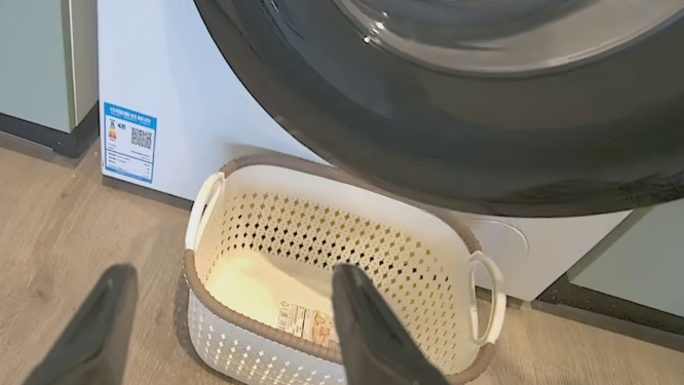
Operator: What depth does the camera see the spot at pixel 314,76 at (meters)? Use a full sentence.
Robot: Along the camera's viewing axis, the spot at pixel 314,76 is 0.466 meters out.
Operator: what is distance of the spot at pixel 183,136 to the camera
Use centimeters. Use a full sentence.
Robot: The camera sees the spot at pixel 183,136 at a depth of 57.3 centimeters.
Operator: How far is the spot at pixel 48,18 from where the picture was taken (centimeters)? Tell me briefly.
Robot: The depth of the spot at pixel 48,18 is 48.2 centimeters.
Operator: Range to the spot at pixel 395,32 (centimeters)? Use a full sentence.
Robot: Seen from the camera, the spot at pixel 395,32 lies at a depth of 46.6 centimeters.
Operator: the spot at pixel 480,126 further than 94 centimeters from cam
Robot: no
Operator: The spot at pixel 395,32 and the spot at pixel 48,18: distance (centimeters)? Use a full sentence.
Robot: The Euclidean distance from the spot at pixel 395,32 to the spot at pixel 48,18 measures 35.3 centimeters.
